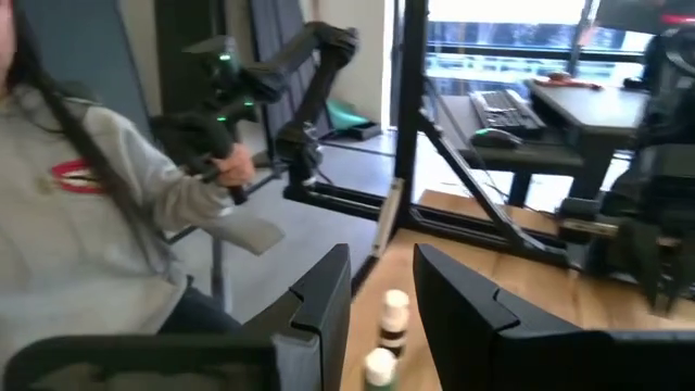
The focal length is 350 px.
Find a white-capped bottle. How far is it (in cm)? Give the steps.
Pixel: (380, 360)
Opposite edges: (365, 369), (395, 369)
Size in pixels = 395 - 365 = 30 px
Actual size: about 2.9 cm
Distance from the camera = focal length * actual size / size in pixels = 350 * 2.9 / 30 = 33.8 cm
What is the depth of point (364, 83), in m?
3.565
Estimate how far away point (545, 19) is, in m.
2.819
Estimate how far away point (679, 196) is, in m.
0.319
